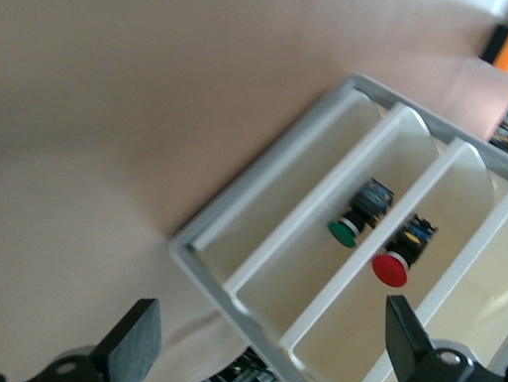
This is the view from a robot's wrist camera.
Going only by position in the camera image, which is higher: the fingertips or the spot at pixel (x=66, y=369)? the fingertips
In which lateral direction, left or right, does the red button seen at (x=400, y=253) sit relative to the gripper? right
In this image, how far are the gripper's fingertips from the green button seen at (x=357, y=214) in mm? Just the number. 258
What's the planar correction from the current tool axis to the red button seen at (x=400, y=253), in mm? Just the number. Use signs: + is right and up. (109, -47)
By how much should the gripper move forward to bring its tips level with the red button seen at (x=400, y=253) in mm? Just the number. 206
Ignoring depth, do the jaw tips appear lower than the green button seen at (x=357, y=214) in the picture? yes
